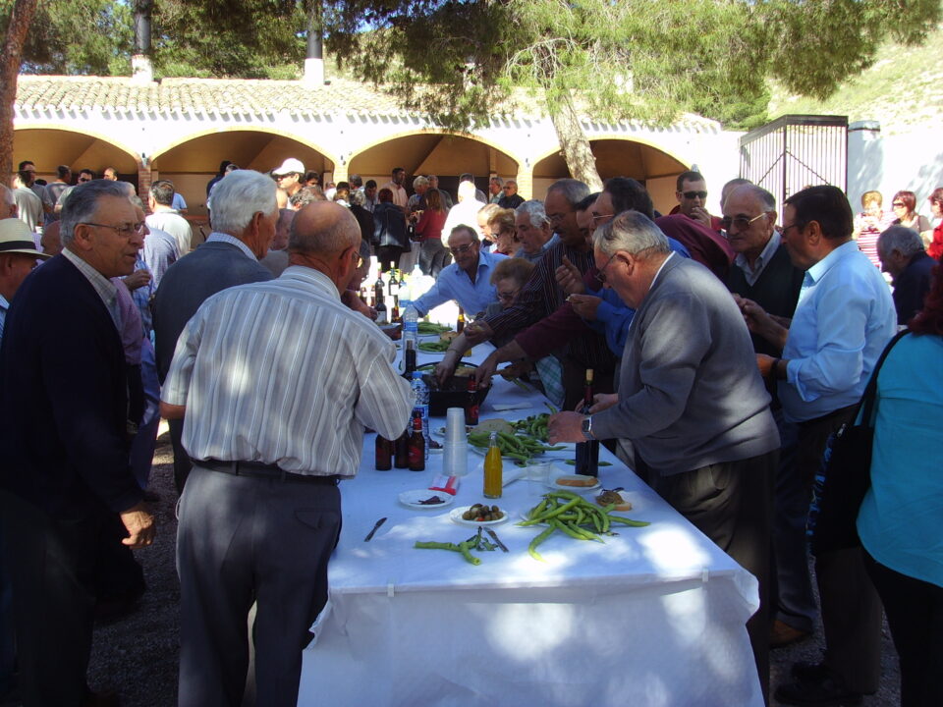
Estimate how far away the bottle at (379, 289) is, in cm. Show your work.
Endpoints: (380, 273), (380, 311)
Physical size: about 26.8 cm
Size in pixels = 311 - 273 = 38 px
Focal length: about 1060 px
Distance = focal length * physical size / size in pixels = 1060 * 26.8 / 38 = 747.6 cm
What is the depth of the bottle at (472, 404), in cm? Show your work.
Endpoints: (472, 378), (472, 425)
Physical size: about 18.0 cm
Size in pixels = 425 - 378 = 47 px
Distance = focal length * physical size / size in pixels = 1060 * 18.0 / 47 = 406.0 cm
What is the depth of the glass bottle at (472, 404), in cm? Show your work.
Endpoints: (472, 377), (472, 425)
Physical size: about 18.2 cm
Size in pixels = 425 - 377 = 48 px
Distance = focal length * physical size / size in pixels = 1060 * 18.2 / 48 = 401.9 cm
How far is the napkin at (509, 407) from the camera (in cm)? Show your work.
Endpoints: (492, 408), (532, 406)
Physical size: about 16.4 cm
Size in pixels = sqrt((532 - 492)^2 + (408 - 406)^2) = 40 px
Distance = focal length * physical size / size in pixels = 1060 * 16.4 / 40 = 434.6 cm
